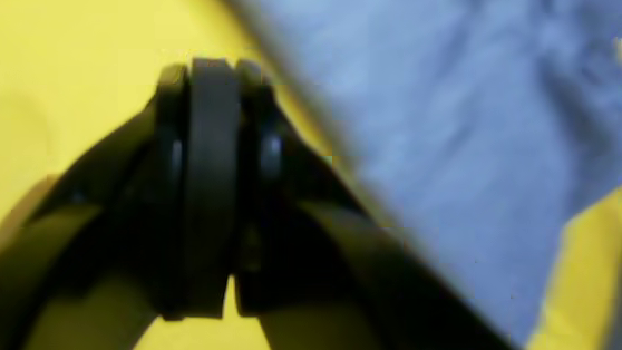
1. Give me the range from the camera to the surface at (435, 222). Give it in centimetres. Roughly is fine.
28 cm
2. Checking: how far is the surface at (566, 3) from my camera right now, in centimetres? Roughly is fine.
37 cm
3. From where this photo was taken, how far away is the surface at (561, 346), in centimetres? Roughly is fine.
31 cm
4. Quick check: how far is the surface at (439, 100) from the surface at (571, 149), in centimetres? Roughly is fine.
10 cm
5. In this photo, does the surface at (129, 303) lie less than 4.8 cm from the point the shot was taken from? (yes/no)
No
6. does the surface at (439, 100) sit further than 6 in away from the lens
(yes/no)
Yes
